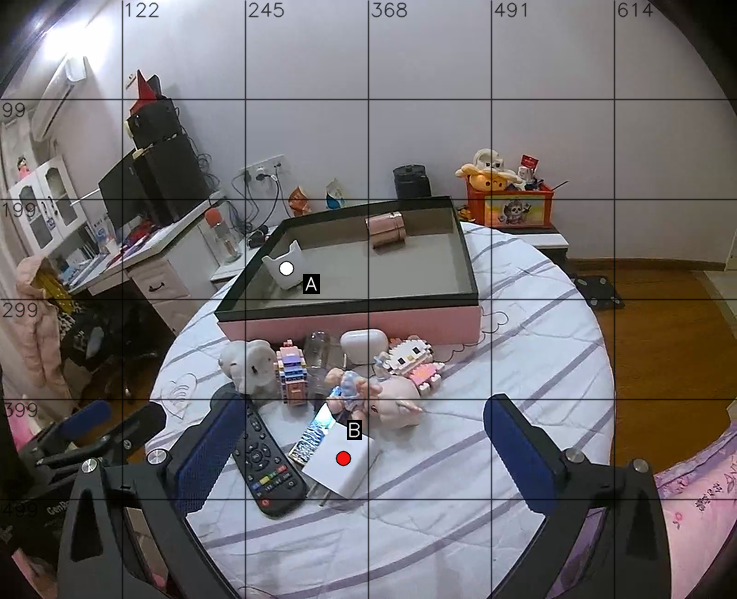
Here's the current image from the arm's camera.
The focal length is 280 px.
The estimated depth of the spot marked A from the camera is 14.2 inches.
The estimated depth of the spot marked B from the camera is 7.3 inches.
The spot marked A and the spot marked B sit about 10.0 inches from each other.
